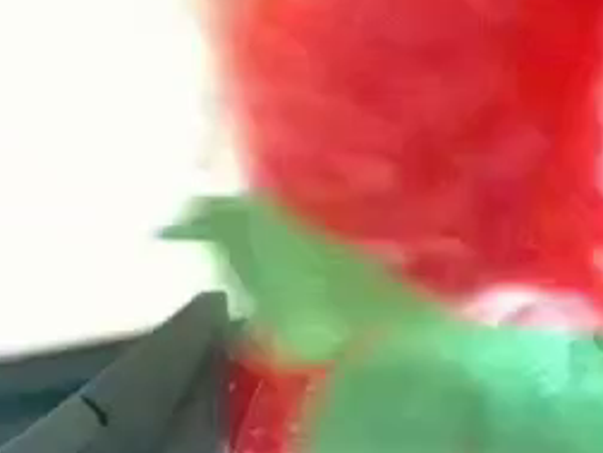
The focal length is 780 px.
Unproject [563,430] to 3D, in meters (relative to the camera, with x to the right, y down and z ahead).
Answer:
(0.025, 0.019, 0.076)

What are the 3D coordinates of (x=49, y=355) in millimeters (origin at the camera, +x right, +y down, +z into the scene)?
(-57, 29, 177)

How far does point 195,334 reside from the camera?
90 millimetres

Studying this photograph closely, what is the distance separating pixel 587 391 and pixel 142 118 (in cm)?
5.3

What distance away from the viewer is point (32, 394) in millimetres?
179

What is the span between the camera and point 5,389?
0.181m

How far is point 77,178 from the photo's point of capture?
0.094 m

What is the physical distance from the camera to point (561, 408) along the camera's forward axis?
77 millimetres

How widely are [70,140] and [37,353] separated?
0.341 ft

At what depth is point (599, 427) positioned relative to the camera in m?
0.071

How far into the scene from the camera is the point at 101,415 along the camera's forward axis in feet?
0.228

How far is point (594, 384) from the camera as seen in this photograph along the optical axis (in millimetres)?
78

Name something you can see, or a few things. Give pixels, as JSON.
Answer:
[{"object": "toy strawberry", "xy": [527, 125]}]
